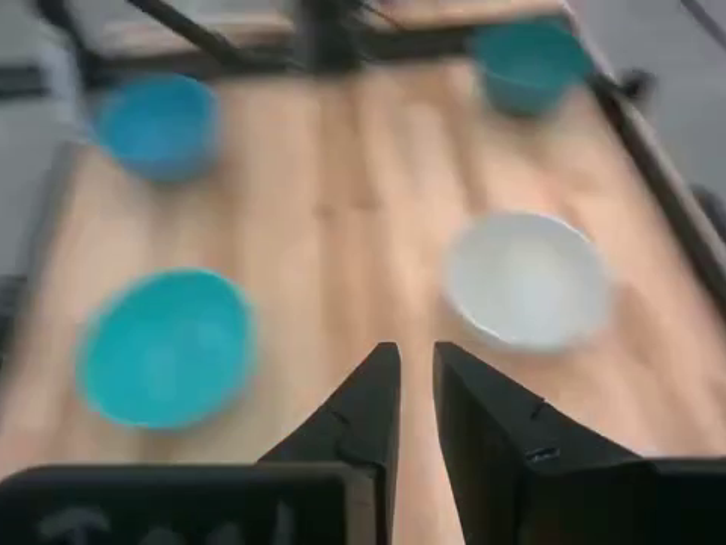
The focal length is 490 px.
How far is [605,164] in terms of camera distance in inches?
24.38

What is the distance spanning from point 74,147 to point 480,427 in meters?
0.75

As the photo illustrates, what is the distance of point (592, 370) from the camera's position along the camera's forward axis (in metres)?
0.47

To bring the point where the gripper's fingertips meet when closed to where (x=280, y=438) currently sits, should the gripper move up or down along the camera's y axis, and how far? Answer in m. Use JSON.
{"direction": "down", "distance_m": 0.131}

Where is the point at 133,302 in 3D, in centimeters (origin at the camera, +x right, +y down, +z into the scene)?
(-21.2, 2.7, 45.5)

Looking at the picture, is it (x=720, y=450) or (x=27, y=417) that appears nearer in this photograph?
(x=720, y=450)

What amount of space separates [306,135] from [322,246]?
0.630 ft

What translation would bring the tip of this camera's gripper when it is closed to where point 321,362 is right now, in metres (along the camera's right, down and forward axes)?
(-0.052, 0.069, 0.375)

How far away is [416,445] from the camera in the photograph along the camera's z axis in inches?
17.15

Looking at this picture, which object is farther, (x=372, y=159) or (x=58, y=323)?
(x=372, y=159)

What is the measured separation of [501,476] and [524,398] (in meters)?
0.01

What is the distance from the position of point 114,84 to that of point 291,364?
0.55 metres

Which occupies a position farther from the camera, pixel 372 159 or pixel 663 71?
pixel 663 71

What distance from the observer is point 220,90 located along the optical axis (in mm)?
734

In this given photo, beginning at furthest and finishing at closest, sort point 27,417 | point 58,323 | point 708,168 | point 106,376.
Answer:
point 708,168 > point 58,323 > point 27,417 > point 106,376

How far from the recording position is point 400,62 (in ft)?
2.48

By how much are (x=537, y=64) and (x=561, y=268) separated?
35.9 cm

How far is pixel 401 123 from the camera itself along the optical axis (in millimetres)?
676

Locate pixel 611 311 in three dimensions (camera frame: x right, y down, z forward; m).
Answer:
(0.257, 0.040, 0.503)

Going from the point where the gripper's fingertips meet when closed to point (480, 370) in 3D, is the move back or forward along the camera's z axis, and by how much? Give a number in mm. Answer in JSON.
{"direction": "back", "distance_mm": 19}

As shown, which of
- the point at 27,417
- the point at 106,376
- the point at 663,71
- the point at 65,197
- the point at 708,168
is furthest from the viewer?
the point at 663,71

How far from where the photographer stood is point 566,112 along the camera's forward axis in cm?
67.7

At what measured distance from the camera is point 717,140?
1859 millimetres

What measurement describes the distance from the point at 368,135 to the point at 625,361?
415mm

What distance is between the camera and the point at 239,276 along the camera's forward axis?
0.55 meters

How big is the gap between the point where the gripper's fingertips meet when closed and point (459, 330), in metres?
0.40

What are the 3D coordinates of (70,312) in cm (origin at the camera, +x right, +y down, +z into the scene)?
(-31.3, 4.3, 52.6)
